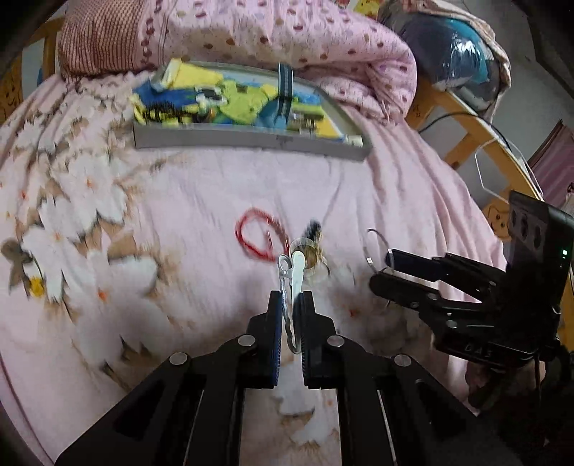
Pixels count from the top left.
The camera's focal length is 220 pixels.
Question: Range to the spot at (186,405), in millimeters?
Answer: From the viewpoint of this photo, the spot at (186,405) is 49 millimetres away.

Question: distance camera the spot at (302,131)
Measure in millimeters.
Answer: Looking through the camera, the spot at (302,131) is about 298 millimetres away.

Question: How far is it from the spot at (362,275) over to the spot at (141,147), in millimeters?
Answer: The estimated distance from the spot at (141,147) to the spot at (362,275) is 276 millimetres.

Question: The spot at (141,147) nearer to the lens than the spot at (217,124)?
Answer: yes

Question: Between the spot at (302,131) and the spot at (186,405), how far is it, in millimeters?
Answer: The spot at (186,405) and the spot at (302,131) are 333 millimetres apart.

